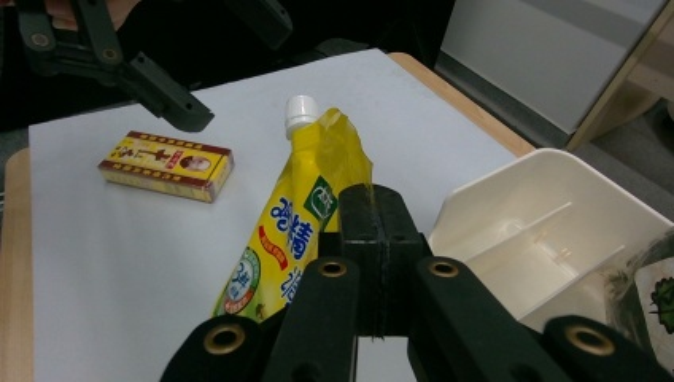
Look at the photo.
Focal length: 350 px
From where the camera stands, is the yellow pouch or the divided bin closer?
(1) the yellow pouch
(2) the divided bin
1
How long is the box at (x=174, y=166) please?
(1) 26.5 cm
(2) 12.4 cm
2
